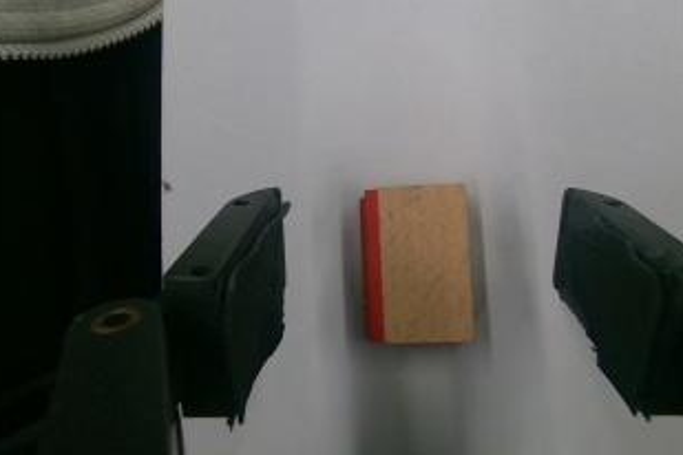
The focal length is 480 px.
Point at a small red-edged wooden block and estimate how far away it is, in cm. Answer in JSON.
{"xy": [418, 263], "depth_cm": 10.8}
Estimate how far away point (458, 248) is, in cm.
10.7
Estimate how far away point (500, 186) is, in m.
0.124
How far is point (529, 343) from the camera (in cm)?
11.9
